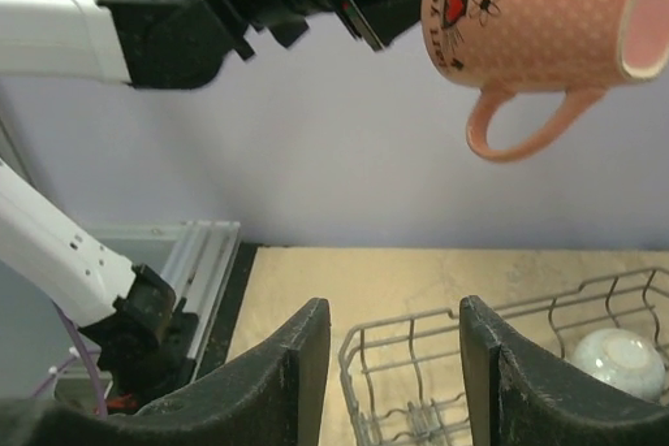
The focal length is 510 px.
how far do the fingers have to go forward to get to the pink mug
I need it in metres. Leave out the unit. 0.094
Work out how far left or right the handle located at 581,99 is from the claw. I need it in metres. Leave out the unit. Count right as positive. 0.073
How big is the sideways gap from the hand to the pink mug, and which way, in metres? Leave out the unit. Count right as positive. 0.062
If we only count the gripper's forward direction, how far is the handle located at 581,99 from the fingertips, in metres? Leave out the unit. 0.090
